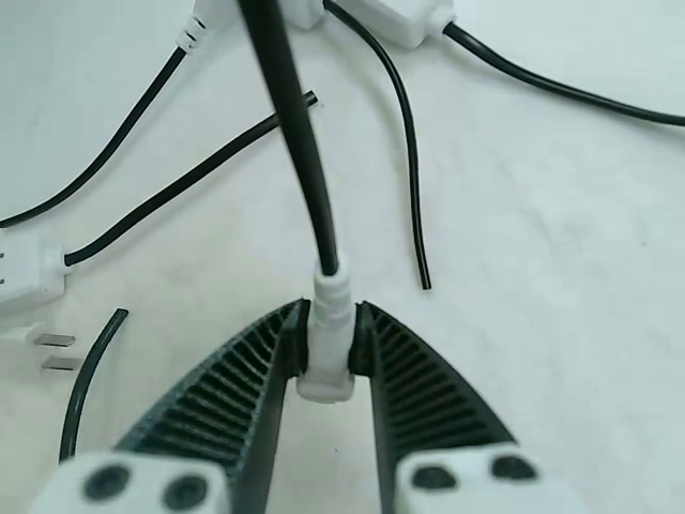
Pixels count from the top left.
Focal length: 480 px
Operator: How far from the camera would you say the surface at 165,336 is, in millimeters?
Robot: 203 mm
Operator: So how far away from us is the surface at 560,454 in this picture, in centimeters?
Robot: 15.7 cm
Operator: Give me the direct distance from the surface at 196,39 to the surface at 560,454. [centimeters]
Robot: 22.4 cm
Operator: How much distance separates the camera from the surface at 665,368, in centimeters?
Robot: 15.5 cm
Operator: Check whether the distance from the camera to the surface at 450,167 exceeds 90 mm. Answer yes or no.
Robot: Yes
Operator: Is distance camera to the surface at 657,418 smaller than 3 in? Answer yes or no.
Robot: No
